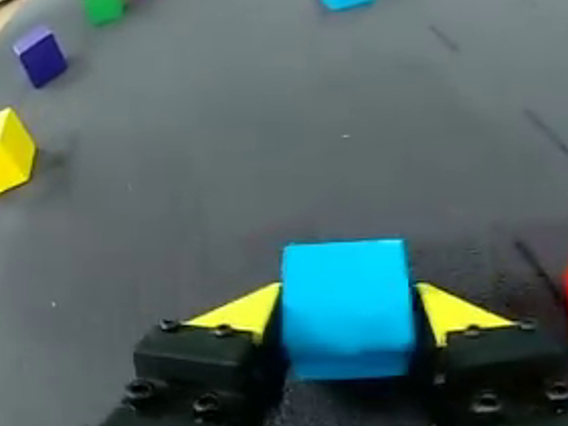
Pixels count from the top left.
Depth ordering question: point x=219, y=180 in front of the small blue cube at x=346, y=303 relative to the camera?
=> No
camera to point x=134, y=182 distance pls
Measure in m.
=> 0.182 meters
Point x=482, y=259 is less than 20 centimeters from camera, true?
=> Yes
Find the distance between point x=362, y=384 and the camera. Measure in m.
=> 0.112 meters
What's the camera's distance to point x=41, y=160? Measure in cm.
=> 20.8 centimeters
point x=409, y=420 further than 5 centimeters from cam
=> Yes
